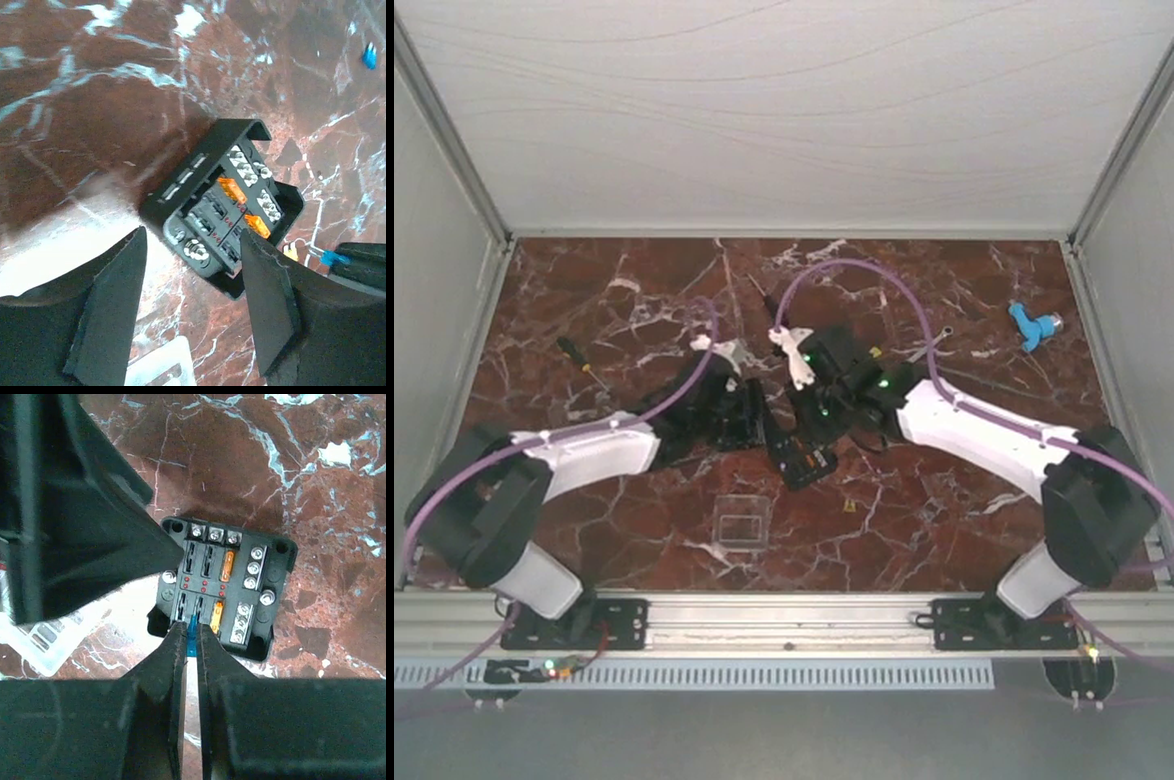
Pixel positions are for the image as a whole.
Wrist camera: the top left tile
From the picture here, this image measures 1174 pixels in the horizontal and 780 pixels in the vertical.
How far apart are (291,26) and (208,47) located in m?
0.078

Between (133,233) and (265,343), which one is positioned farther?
(133,233)

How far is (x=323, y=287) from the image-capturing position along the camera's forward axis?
0.255 ft

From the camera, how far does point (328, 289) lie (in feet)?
0.249

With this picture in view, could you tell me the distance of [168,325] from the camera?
217 mm

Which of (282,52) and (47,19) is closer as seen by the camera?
(47,19)

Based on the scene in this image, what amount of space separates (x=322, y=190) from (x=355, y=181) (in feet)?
0.196

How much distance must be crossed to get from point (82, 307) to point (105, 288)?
0.052ft

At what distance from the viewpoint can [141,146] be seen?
0.584 feet

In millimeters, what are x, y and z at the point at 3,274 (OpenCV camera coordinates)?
(-92, 39, 150)

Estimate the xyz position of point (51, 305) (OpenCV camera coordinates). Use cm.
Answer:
(-2.5, 2.0, 5.6)

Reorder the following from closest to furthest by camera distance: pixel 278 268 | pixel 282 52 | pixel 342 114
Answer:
1. pixel 278 268
2. pixel 282 52
3. pixel 342 114

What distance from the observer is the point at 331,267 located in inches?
5.57

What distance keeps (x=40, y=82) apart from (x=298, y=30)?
0.608 ft

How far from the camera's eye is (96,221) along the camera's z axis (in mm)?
172

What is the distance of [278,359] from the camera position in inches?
3.18

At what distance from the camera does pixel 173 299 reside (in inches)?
8.46
